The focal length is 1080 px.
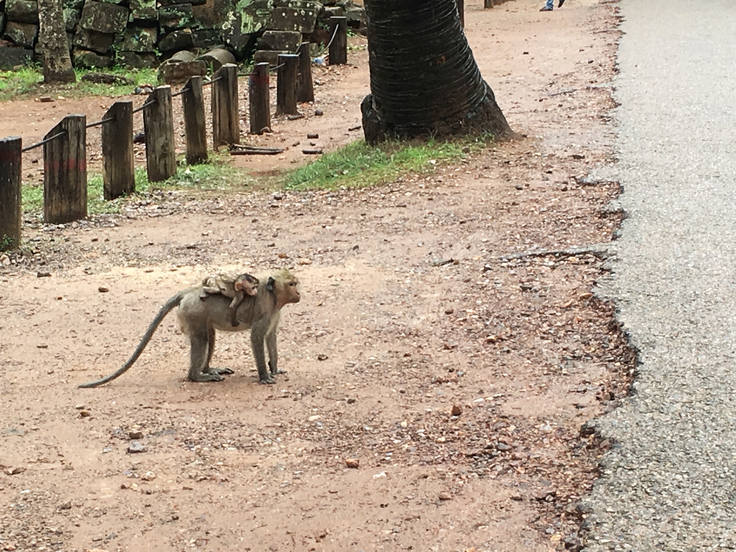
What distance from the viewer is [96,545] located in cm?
393

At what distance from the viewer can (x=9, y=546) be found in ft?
13.0

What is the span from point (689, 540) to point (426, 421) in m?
1.56

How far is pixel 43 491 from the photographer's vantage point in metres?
4.36

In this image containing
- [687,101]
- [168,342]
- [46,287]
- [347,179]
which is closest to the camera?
[168,342]

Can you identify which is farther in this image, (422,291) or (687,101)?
(687,101)

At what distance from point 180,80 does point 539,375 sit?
41.6 ft

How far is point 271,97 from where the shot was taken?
16.3 meters

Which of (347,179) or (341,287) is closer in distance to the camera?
(341,287)

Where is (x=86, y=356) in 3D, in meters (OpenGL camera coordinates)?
(-1.61, -0.46, -6.14)

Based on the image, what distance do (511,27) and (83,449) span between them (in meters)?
20.0

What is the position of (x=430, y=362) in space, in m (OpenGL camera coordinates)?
(0.33, -0.46, -5.75)

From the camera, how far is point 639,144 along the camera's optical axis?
10.5m

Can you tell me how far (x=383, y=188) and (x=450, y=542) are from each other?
6221 mm

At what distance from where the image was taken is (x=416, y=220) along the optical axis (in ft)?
28.6

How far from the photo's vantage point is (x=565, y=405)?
4.92 metres

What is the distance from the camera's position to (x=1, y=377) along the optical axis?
580 cm

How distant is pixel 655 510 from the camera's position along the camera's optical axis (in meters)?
3.83

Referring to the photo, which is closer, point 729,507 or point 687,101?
point 729,507

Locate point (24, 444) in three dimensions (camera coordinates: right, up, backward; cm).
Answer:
(-155, -76, -484)

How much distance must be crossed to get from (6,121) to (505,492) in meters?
12.6

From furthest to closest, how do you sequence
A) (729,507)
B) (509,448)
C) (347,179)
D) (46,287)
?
(347,179) > (46,287) > (509,448) > (729,507)

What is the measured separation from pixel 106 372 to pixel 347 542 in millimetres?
2424
